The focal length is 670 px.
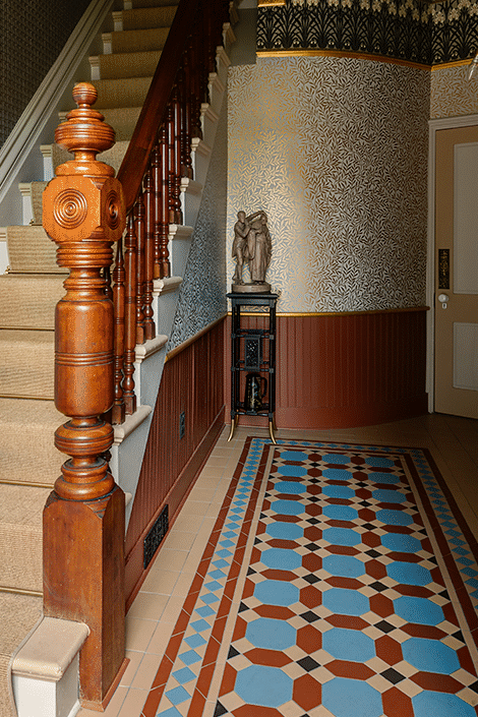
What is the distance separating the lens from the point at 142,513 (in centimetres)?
284

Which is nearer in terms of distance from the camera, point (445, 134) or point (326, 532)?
point (326, 532)

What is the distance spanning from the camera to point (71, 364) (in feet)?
6.34

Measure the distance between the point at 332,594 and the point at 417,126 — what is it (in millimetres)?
3812

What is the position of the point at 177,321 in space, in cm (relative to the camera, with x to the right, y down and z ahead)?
(-31, -21, 333)

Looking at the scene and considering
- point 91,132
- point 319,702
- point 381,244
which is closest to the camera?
point 91,132

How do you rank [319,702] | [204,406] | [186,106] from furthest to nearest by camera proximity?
1. [204,406]
2. [186,106]
3. [319,702]

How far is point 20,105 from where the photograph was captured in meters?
3.40

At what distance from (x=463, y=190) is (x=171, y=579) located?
12.5 feet

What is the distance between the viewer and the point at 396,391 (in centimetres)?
550

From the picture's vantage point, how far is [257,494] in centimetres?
386

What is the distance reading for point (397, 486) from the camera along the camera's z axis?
4048 millimetres

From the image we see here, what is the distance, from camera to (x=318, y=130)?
4825 mm

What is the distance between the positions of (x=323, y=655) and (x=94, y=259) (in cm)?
154

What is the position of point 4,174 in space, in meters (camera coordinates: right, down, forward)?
(-1.21, -0.95, 3.23)

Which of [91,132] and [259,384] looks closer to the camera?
[91,132]

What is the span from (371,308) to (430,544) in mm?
2278

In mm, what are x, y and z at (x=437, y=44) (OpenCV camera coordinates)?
(1623, -2580, 5200)

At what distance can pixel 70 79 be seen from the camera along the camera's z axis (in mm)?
3906

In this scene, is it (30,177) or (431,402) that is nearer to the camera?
(30,177)

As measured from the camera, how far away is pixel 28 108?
3.48 meters

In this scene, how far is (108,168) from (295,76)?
3.40 meters

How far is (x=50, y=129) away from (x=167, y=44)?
4.06 ft
